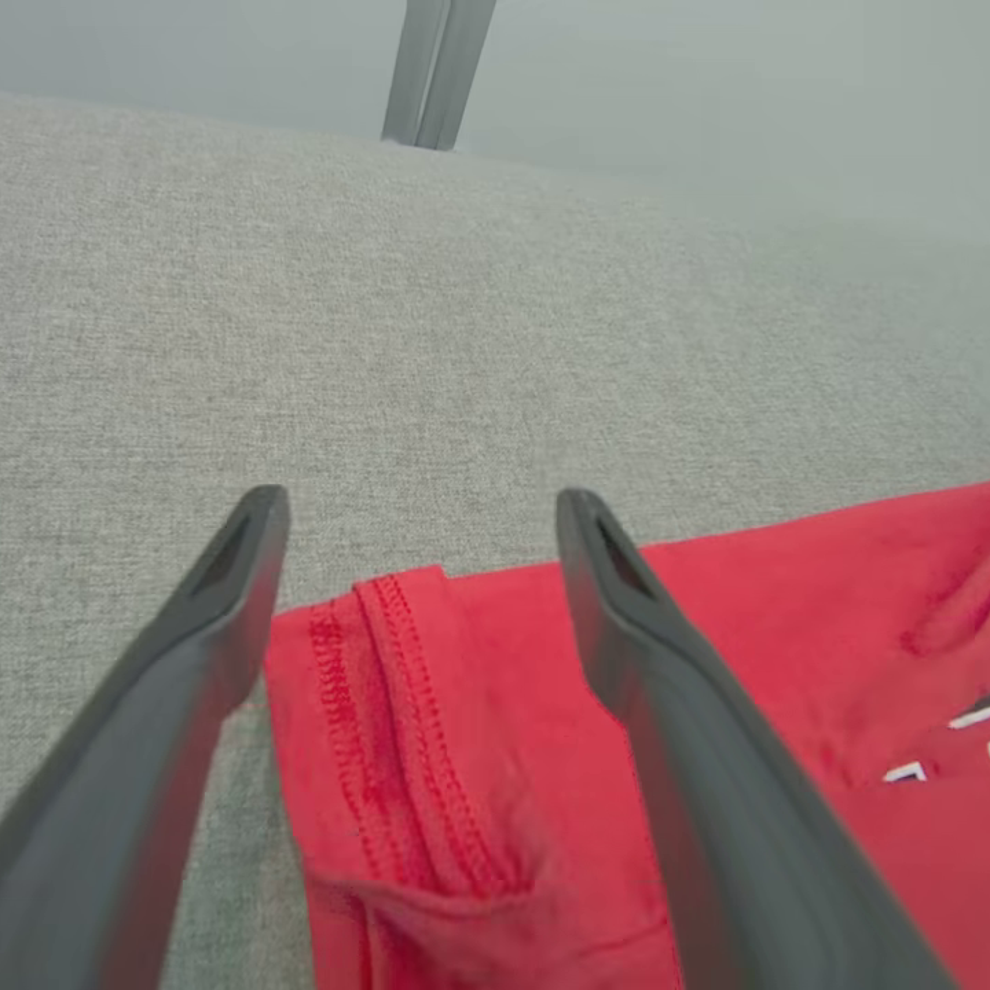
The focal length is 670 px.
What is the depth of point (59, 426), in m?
0.18
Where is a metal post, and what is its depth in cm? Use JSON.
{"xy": [437, 69], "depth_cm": 61.1}
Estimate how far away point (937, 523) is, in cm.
22.9
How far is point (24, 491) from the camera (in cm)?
16.7
